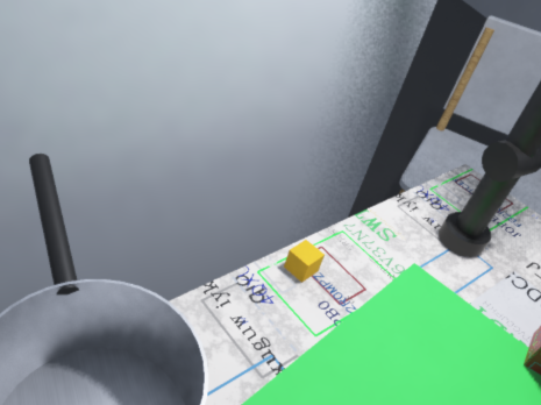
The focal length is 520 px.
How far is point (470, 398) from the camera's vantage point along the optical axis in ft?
1.991

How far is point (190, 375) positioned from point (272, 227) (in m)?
0.610

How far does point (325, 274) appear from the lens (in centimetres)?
71.1

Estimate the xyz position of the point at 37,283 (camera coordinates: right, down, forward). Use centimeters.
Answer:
(-34.3, 11.9, 74.0)

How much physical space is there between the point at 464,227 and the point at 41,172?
58.6cm

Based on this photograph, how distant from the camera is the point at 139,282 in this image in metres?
0.901

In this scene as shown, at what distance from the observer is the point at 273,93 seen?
2.693ft

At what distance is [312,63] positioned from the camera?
2.743ft

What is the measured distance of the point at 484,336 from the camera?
681 mm

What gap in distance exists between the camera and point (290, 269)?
0.697 metres

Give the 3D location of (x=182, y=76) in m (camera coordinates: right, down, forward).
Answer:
(-0.116, -0.166, 0.678)

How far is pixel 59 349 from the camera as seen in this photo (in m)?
0.530

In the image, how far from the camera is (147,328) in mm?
522

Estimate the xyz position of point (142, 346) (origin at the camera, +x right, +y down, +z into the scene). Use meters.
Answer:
(-0.137, 0.154, 0.543)

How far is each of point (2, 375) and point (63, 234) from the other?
5.67 inches
